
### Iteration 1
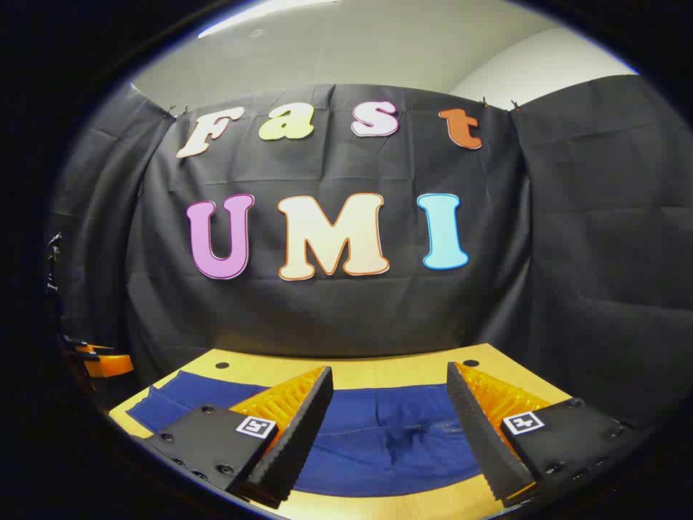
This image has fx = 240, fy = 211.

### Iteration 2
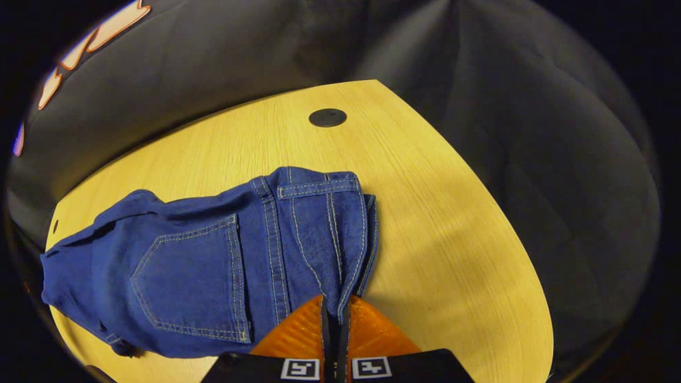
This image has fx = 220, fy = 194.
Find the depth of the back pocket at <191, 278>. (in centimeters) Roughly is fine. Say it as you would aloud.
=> Fourteen centimetres
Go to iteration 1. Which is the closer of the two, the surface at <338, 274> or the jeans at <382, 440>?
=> The jeans at <382, 440>
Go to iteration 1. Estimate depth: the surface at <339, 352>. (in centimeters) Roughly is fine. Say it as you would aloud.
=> Seventy-three centimetres
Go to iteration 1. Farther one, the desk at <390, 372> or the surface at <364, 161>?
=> The surface at <364, 161>
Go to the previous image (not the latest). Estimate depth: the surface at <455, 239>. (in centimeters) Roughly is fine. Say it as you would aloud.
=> Seventy-two centimetres
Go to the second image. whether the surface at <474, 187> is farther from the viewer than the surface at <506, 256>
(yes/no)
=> Yes
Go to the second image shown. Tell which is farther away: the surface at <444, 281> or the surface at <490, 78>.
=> The surface at <490, 78>
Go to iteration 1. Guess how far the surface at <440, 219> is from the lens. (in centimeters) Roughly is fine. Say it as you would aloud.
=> Seventy-one centimetres
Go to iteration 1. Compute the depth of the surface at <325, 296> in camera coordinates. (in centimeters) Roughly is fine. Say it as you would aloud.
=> Seventy-two centimetres
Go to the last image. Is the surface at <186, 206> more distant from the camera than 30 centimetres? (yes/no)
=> No
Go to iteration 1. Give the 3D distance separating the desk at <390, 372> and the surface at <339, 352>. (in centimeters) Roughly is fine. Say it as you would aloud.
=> Twenty centimetres
